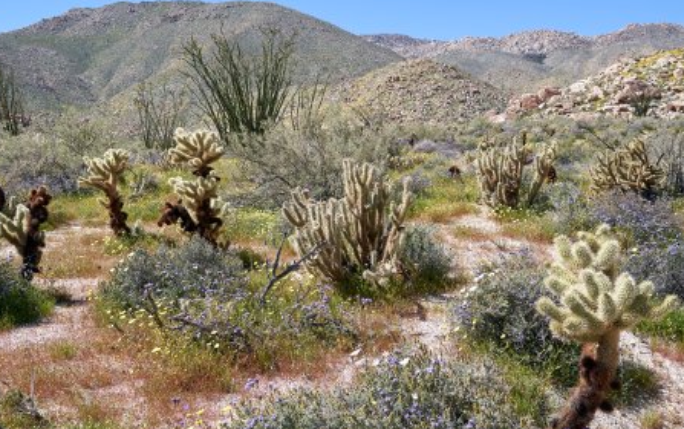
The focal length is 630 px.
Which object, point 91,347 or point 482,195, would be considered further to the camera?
point 482,195

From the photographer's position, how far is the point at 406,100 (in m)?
53.8

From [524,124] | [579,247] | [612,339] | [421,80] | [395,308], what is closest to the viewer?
[612,339]

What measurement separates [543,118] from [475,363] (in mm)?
29134

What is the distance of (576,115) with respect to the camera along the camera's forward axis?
3400 centimetres

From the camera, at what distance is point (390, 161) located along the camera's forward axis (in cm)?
1627

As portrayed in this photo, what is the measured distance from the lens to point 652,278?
6.69m

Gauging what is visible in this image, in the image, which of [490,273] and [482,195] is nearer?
[490,273]

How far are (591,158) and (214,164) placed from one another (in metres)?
10.3

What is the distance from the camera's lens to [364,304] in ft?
21.1

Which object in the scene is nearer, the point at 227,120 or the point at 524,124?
the point at 227,120

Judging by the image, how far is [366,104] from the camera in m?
51.7

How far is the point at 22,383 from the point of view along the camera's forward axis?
4.92 metres

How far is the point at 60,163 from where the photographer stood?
16419 millimetres

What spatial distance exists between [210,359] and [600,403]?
9.78 feet

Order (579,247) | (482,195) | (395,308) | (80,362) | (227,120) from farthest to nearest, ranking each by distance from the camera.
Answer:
1. (227,120)
2. (482,195)
3. (395,308)
4. (80,362)
5. (579,247)

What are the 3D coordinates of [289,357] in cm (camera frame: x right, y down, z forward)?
(-45, 122, 539)

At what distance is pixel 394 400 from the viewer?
4032 millimetres

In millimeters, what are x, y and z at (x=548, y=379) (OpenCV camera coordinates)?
(1589, 1268, 4903)

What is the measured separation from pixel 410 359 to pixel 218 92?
53.8 ft

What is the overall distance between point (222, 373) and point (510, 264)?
3367 millimetres

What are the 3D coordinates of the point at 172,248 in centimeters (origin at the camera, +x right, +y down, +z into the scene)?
(-232, 47, 857)

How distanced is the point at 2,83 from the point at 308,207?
23.2 metres
